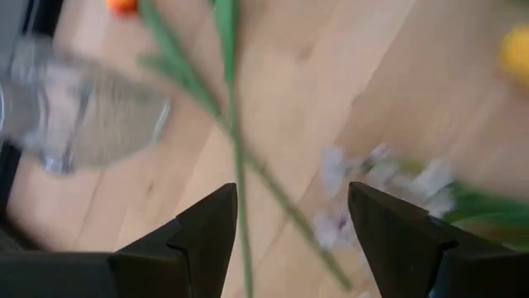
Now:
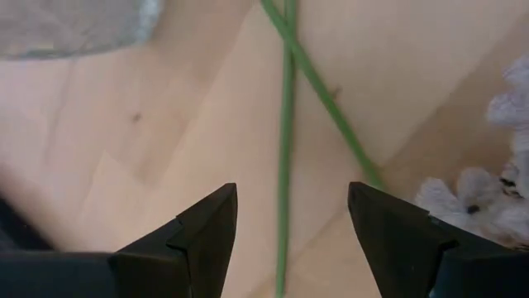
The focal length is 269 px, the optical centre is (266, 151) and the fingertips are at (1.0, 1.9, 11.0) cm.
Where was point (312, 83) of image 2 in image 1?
[252, 162]
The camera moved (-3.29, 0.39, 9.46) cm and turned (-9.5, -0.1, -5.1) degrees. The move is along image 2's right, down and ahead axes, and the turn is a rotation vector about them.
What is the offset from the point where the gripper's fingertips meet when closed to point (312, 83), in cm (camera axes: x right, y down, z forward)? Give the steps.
In image 1: (252, 162)
Lens distortion: small
Corrected for the turn = (252, 162) rotated by (9.5, 0.1, 5.1) degrees = (253, 116)
Parallax in x = 253 − 312 = -59 px
Pixels from centre = 253 − 266 = -13 px
Depth = (focal length × move right − pixels from centre × move ahead) / parallax = (269 × (-3.29) − (-13) × 9.46) / (-59) = (-885.01 − (-122.98)) / (-59) = -762.03 / (-59) = 12.9 cm
Right of the camera = (x − centre x) × depth / focal length = (312 − 266) × 12.9 / 269 = 2.2 cm
Down from the camera = (y − centre y) × depth / focal length = (83 − 151) × 12.9 / 269 = -3.3 cm
Offset = (right, down, depth) − fingertips = (2.2, -3.3, 12.9) − (1.0, 1.9, 11.0) = (1.2, -5.2, 1.9) cm
If I closed now, would that point be between the fingertips? no
